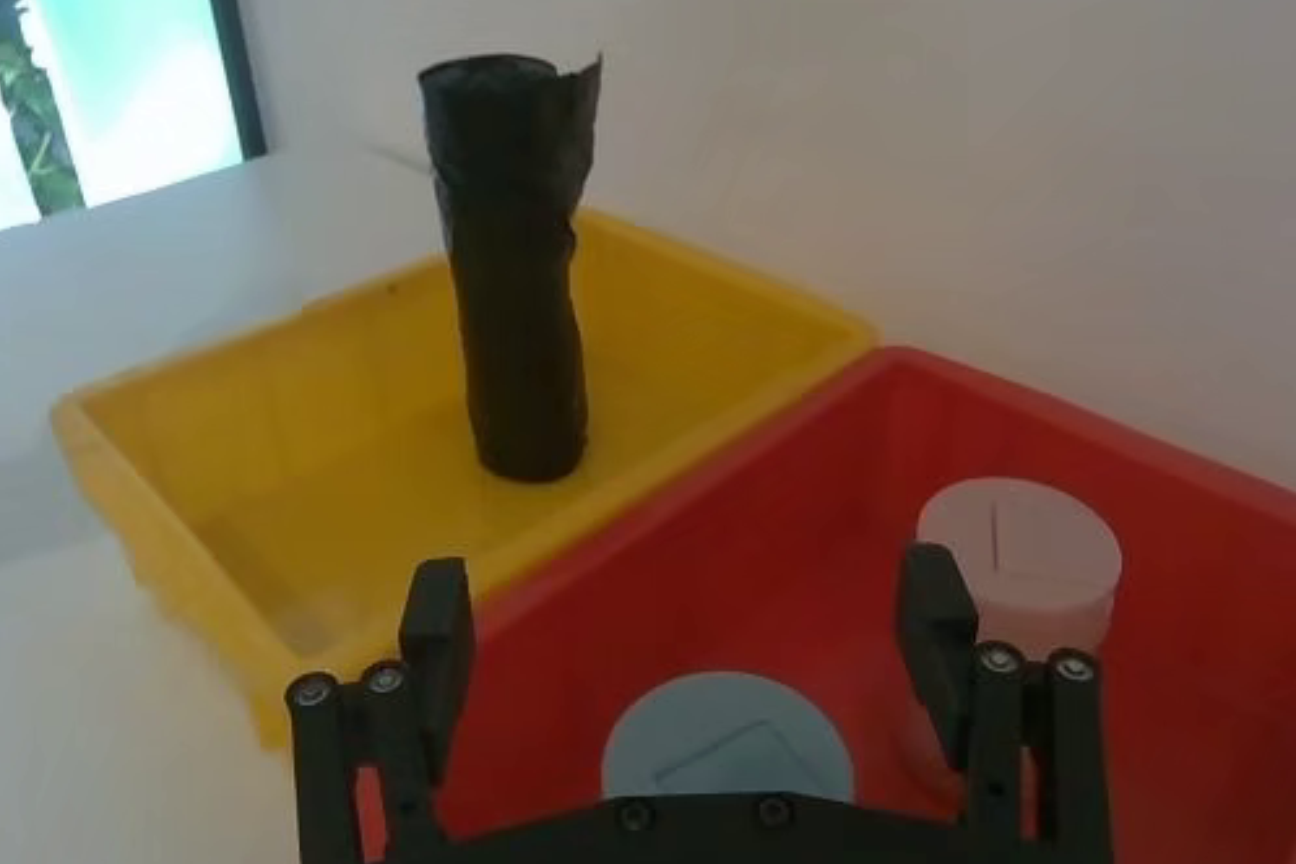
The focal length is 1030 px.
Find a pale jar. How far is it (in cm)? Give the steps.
Position in the image: (1013, 555)
Edges: (922, 519), (1113, 603)
Size in the image = √((1113 - 922)² + (603 - 519)²) = 209 px
Real size ≈ 4.9 cm
Distance = focal length · real size / size in the image = 1030 · 4.9 / 209 = 24.1 cm
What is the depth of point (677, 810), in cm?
11.1
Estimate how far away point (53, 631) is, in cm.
35.2
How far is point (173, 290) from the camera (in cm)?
57.0
